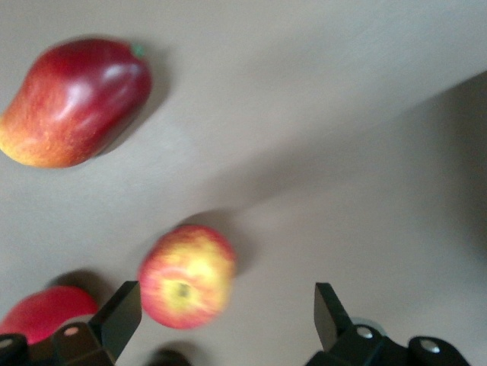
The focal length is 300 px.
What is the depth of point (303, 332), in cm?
28.7
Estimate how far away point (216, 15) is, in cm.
22.0
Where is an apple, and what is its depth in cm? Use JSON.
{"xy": [186, 276], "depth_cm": 20.3}
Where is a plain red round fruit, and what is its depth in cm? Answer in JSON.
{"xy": [46, 313], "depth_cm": 22.6}
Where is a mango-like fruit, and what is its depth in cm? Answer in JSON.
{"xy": [72, 103], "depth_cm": 18.6}
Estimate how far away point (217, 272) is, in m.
0.207
